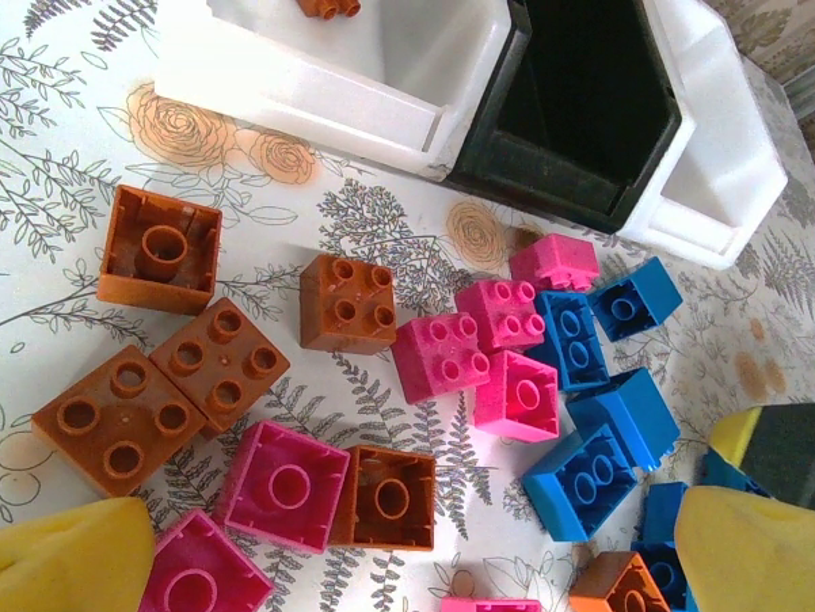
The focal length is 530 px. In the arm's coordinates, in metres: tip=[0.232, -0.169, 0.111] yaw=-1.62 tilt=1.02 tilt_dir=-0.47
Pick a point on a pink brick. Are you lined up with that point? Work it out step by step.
Pink brick: pixel (282, 485)
Where the gripper would land if it went straight down: (265, 541)
Gap right in the picture ≈ 0.005 m
Gap up in the picture ≈ 0.016 m
Picture right, in the arm's axes = (cos(yaw), sin(yaw)) = (cos(-1.62), sin(-1.62)) = (-0.049, -0.999)
Picture up, in the arm's axes = (-sin(yaw), cos(yaw)) = (0.999, -0.049)
Move = gap right × picture right + gap up × picture up = 0.005 × (-0.049, -0.999) + 0.016 × (0.999, -0.049) = (0.016, -0.006) m
New position = tip + move = (0.232, -0.169) + (0.016, -0.006) = (0.248, -0.175) m
Length of the move = √(0.016² + (-0.006)²) = 0.017 m
Lined up (within 0.02 m)? 0.017 < 0.02, so yes
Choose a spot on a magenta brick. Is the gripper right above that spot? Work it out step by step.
Magenta brick: pixel (440, 358)
Where the gripper would land if it went straight down: (265, 541)
Gap right in the picture ≈ 0.064 m
Gap up in the picture ≈ 0.069 m
Picture right, in the arm's axes = (cos(yaw), sin(yaw)) = (cos(-1.62), sin(-1.62)) = (-0.049, -0.999)
Picture up, in the arm's axes = (-sin(yaw), cos(yaw)) = (0.999, -0.049)
Move = gap right × picture right + gap up × picture up = 0.064 × (-0.049, -0.999) + 0.069 × (0.999, -0.049) = (0.066, -0.067) m
New position = tip + move = (0.232, -0.169) + (0.066, -0.067) = (0.298, -0.236) m
Length of the move = √(0.066² + (-0.067)²) = 0.094 m
Lined up (within 0.02 m)? 0.094 ≥ 0.02, so no
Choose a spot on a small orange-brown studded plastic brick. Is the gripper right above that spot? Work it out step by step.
Small orange-brown studded plastic brick: pixel (122, 419)
Where the gripper would land if it went straight down: (265, 541)
Gap right in the picture ≈ -0.044 m
Gap up in the picture ≈ 0.030 m
Picture right, in the arm's axes = (cos(yaw), sin(yaw)) = (cos(-1.62), sin(-1.62)) = (-0.049, -0.999)
Picture up, in the arm's axes = (-sin(yaw), cos(yaw)) = (0.999, -0.049)
Move = gap right × picture right + gap up × picture up = -0.044 × (-0.049, -0.999) + 0.030 × (0.999, -0.049) = (0.032, 0.042) m
New position = tip + move = (0.232, -0.169) + (0.032, 0.042) = (0.264, -0.127) m
Length of the move = √(0.032² + 0.042²) = 0.053 m
Lined up (within 0.02 m)? 0.053 ≥ 0.02, so no
